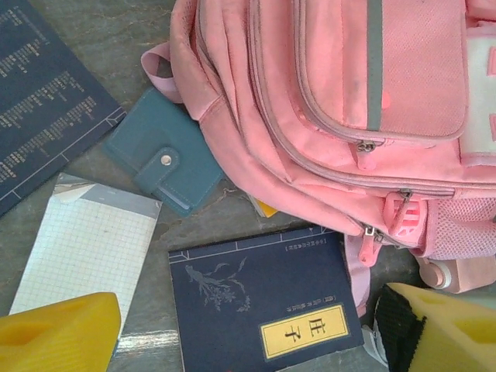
Input: With a horizontal ruler's zero at the left edge of the photo, which has the larger reading, the dark blue book at column 38, row 108 or the navy book at column 264, row 307?
Output: The navy book.
Input: Which direction, right or left from the camera's perspective, does the dark blue book at column 38, row 108 travel if someone pushes it directly away from the navy book at column 264, row 307?
Output: Left.
Input: If the next step is backing off from the pale grid-covered book at column 85, row 245, which way, right or left in the camera image, should the gripper head?
Output: Right.
